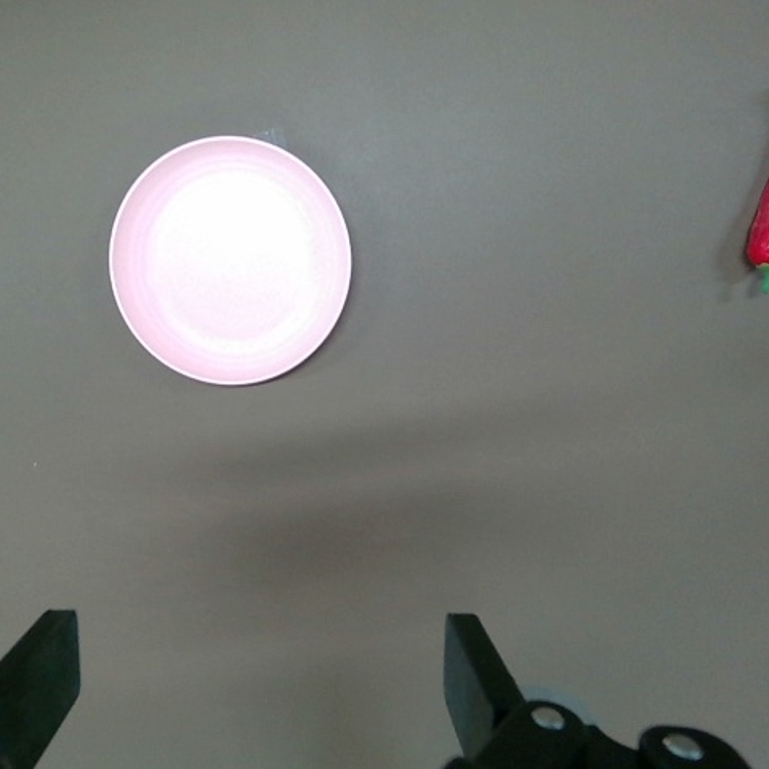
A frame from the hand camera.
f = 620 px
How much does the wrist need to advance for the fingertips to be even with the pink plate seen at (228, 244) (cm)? ~36.3 cm.
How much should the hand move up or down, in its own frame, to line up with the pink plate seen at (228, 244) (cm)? Up 15.2 cm.
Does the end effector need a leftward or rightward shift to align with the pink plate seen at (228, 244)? Left.
